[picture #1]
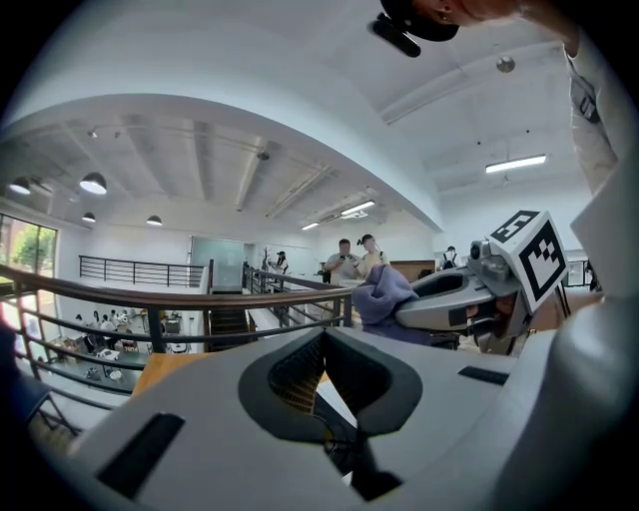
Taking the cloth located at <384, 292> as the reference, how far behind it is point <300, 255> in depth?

About 5.67 m.

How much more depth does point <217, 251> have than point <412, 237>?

About 1.44 m.

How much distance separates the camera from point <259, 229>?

About 5.85 m.

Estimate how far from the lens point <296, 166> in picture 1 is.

About 3.34 m.

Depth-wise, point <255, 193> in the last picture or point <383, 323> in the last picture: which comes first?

Point <383, 323> in the last picture.

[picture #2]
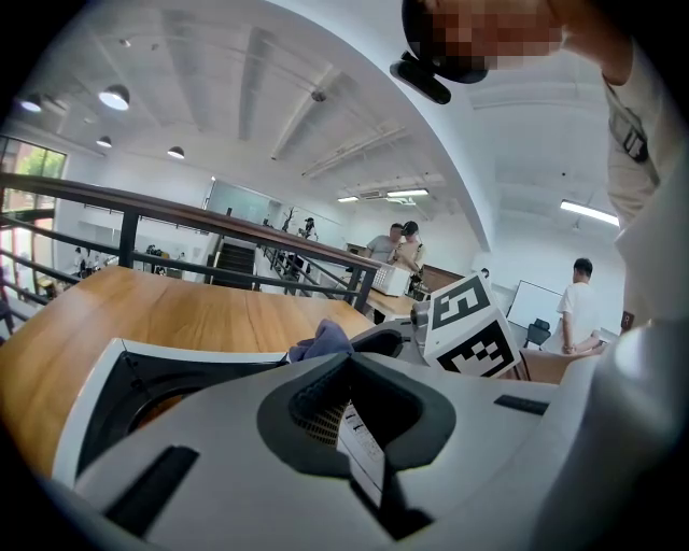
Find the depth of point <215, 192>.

About 4.45 m.

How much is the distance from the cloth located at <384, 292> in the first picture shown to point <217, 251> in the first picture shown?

About 6.83 m.

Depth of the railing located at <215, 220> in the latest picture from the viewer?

About 0.50 m.

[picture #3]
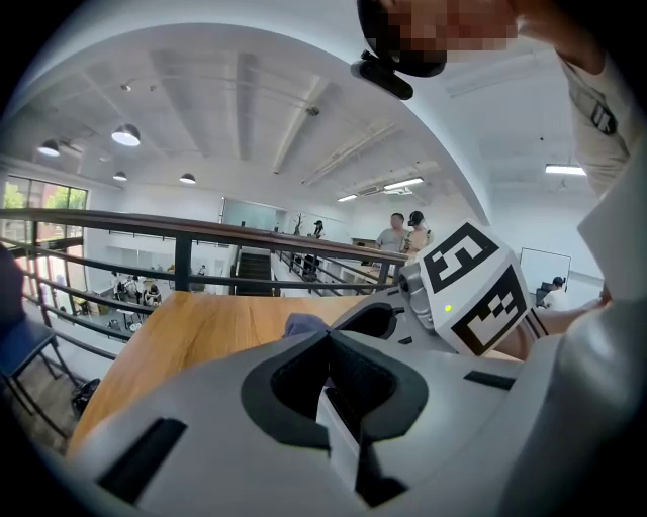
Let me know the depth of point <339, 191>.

About 5.80 m.

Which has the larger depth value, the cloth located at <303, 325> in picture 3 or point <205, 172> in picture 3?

Point <205, 172> in picture 3.

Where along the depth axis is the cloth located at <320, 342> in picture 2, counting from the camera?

About 0.17 m.

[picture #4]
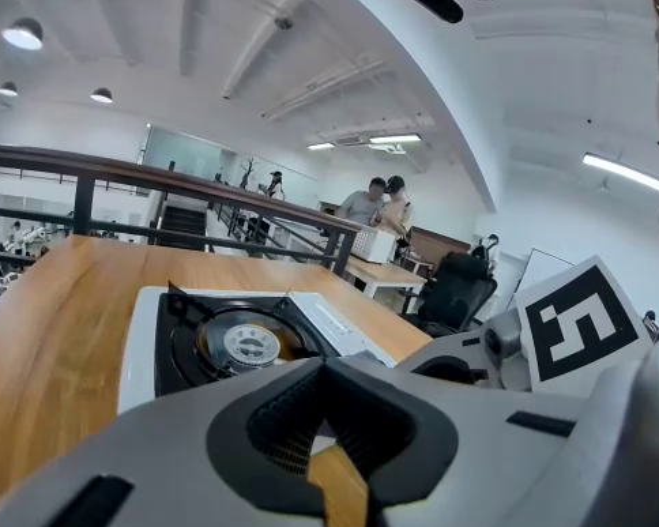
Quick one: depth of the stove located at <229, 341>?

About 0.21 m.

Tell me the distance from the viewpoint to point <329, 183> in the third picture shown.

About 5.79 m.

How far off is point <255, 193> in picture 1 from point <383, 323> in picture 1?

About 5.45 m.

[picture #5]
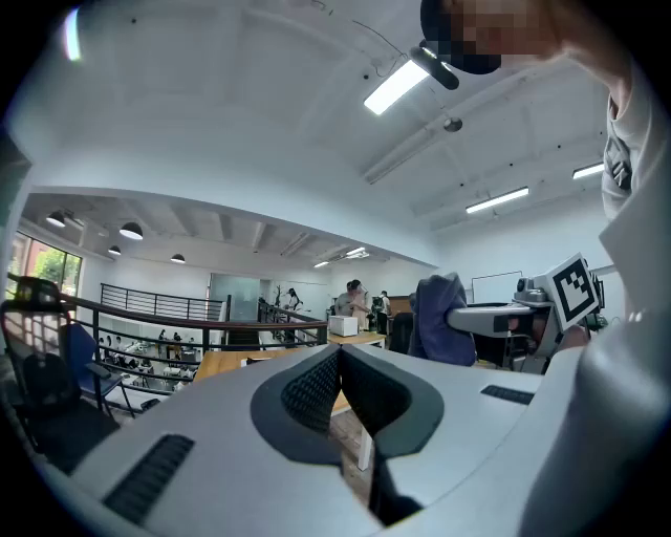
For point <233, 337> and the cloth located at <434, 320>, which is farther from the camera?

Point <233, 337>.

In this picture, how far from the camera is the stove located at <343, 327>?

About 2.10 m.

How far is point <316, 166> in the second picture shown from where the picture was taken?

About 4.56 m.

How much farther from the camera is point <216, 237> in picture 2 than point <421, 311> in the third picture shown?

3.71 m.

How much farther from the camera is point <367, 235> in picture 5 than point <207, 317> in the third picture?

2.12 m.

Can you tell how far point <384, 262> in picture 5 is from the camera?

About 5.68 m.

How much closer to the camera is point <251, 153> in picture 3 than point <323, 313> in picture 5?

1.94 m.

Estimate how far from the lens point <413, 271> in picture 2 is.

About 1.90 m.

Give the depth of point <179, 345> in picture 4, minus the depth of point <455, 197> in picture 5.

-2.64 m.

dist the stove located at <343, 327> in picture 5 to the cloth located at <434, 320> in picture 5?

About 2.07 m.

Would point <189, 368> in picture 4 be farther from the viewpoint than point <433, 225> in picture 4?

No.

